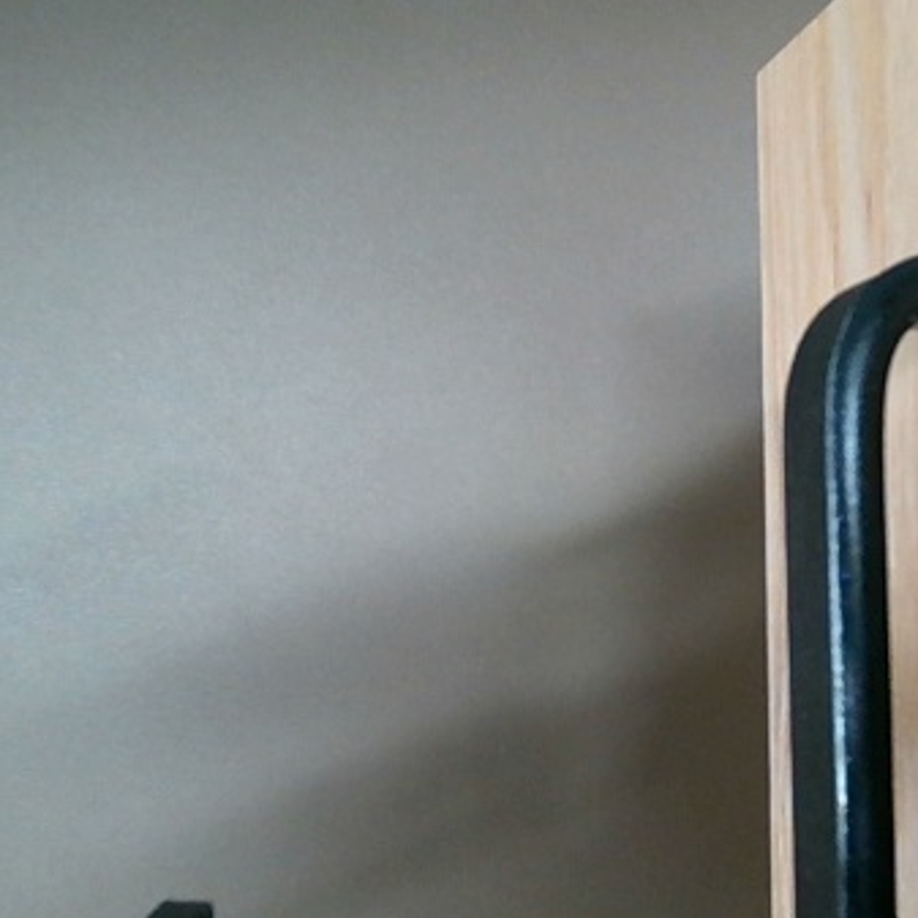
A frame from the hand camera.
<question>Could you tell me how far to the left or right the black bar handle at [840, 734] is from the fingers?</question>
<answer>3.7cm to the right</answer>
